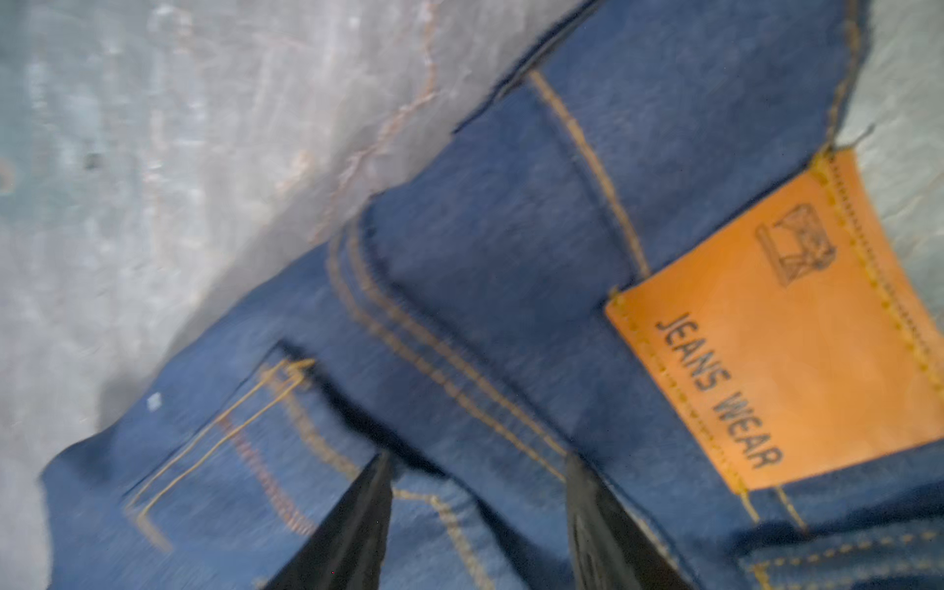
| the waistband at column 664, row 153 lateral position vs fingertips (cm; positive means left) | -4.4 |
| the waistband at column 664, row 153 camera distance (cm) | 7.6 |
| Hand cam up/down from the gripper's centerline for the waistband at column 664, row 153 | up |
